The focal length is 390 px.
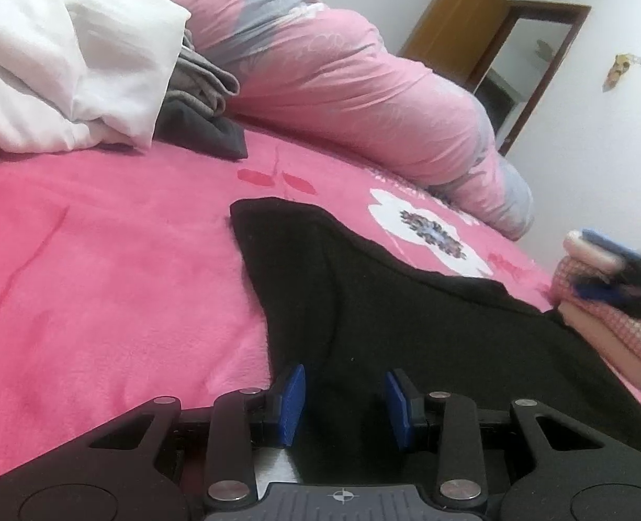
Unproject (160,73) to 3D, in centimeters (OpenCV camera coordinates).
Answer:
(-13.4, -15.6, 28.0)

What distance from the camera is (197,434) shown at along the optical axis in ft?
0.276

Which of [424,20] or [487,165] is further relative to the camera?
[424,20]

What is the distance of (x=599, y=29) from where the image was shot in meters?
1.580

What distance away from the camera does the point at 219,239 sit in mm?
228

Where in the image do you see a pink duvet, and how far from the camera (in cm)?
(344, 70), 55.9 cm

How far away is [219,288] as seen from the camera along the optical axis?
184 mm

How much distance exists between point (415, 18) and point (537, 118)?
1.070 meters

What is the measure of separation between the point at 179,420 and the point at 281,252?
13.7cm

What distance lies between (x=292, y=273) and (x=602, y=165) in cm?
195.0

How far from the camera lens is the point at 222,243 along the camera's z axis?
227mm

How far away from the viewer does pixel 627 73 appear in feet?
4.614

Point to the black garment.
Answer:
[395, 307]

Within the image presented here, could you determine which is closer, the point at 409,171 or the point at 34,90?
the point at 34,90

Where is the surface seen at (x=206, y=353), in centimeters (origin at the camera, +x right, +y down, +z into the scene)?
(-4.3, 3.5, 14.1)

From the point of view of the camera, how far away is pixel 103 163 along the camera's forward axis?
244 mm

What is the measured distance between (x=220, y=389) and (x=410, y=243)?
1.205 feet

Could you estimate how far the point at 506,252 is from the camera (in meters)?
0.803

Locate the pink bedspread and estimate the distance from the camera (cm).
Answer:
(54, 281), 12.7 cm

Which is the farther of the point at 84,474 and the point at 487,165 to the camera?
the point at 487,165
